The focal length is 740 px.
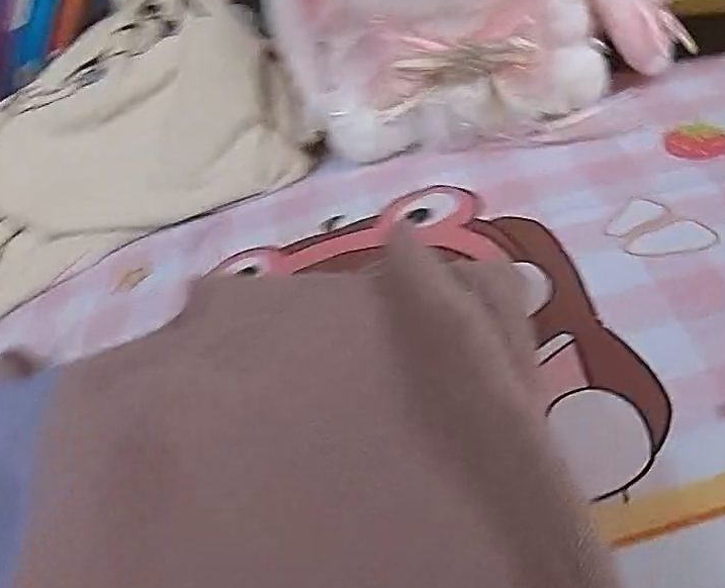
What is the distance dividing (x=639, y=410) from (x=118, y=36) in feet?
1.376

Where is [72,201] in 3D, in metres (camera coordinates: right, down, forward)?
(-0.183, -0.064, 0.451)

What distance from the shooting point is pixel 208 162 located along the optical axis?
1.434 ft

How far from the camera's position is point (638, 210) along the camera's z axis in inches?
12.51

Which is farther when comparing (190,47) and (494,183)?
(190,47)

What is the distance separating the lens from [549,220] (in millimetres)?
330

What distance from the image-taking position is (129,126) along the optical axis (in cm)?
45.4

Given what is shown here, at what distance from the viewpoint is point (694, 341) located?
0.245 meters

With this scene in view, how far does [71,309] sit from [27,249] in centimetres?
7.7

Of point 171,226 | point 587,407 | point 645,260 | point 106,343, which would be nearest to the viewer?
point 587,407

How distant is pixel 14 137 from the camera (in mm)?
468

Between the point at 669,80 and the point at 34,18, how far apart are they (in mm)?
444

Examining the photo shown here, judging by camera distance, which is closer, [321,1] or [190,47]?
[321,1]

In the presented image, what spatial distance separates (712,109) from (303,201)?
229mm

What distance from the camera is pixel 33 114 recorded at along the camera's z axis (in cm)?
47.4

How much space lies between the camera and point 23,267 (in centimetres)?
44.7

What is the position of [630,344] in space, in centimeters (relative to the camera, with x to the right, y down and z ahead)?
(9.4, 1.6, 25.4)
